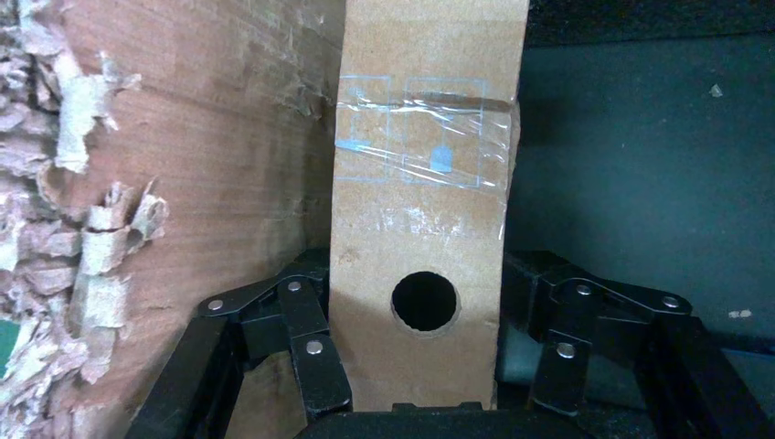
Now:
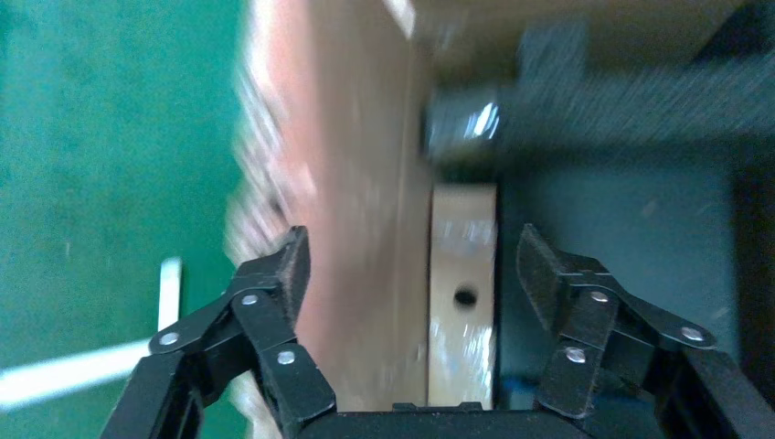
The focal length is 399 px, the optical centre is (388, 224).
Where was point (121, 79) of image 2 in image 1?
out of view
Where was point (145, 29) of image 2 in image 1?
out of view
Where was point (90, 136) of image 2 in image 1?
out of view
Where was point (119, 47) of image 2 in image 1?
out of view
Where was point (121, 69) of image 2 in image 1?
out of view
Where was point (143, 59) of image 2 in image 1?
out of view
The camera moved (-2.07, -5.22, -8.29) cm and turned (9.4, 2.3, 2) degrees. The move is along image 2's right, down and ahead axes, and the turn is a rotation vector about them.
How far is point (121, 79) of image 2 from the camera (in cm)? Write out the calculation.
Same point in image 1: out of view, so can't triangulate
Depth by eye ≈ 39.7 cm
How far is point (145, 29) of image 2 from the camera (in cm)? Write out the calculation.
Same point in image 1: out of view, so can't triangulate
Depth by eye ≈ 40.5 cm
